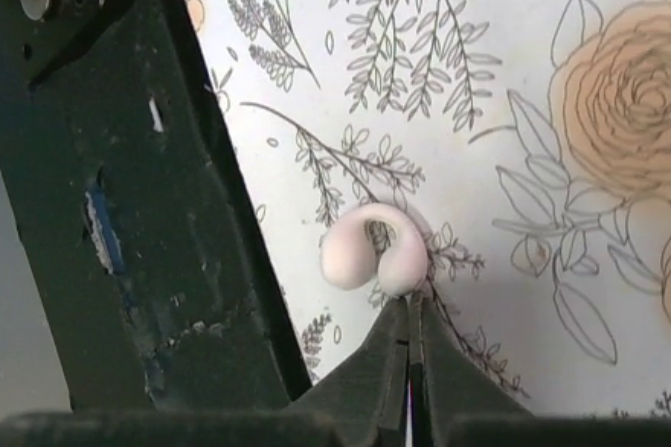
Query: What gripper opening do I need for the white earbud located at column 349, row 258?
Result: I'd put it at 2.0 centimeters.
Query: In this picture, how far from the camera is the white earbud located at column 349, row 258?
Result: 15.4 centimeters, roughly.
